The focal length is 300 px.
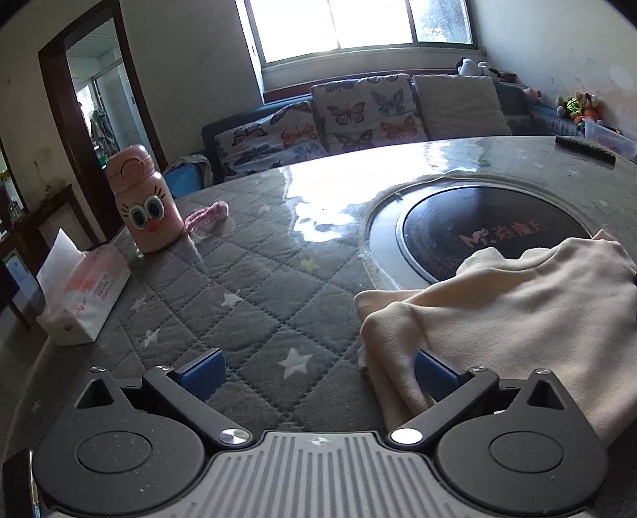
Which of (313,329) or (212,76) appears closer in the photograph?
(313,329)

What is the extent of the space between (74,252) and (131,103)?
401.2 centimetres

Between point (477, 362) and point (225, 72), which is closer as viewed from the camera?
point (477, 362)

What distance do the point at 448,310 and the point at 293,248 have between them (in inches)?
7.09

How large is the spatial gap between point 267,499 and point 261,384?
15.3 cm

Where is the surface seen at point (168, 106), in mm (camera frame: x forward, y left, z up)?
(1543, 1024, 1162)

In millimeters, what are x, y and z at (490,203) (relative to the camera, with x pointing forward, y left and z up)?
(313, -207, 94)

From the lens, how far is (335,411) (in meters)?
0.163

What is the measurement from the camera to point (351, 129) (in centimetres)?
154.7

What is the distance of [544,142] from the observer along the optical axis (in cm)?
47.5

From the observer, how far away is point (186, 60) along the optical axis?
4.512 feet

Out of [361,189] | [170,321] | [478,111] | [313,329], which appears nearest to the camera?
[313,329]

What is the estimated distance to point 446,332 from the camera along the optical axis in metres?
0.158

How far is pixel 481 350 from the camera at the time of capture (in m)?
0.144

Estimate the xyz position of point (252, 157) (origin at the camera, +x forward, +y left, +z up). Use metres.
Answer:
(1.487, 0.373, 0.661)

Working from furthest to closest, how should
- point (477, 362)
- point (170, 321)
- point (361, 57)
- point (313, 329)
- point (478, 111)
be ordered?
point (361, 57) → point (478, 111) → point (170, 321) → point (313, 329) → point (477, 362)

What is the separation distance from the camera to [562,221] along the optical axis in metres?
0.260

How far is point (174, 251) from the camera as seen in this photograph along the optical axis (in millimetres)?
363

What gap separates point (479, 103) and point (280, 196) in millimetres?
1792

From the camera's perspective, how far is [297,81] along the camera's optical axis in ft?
6.669

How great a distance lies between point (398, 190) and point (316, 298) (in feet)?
0.691

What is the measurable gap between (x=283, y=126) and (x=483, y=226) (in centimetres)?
154.4

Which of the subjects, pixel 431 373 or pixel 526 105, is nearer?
pixel 431 373
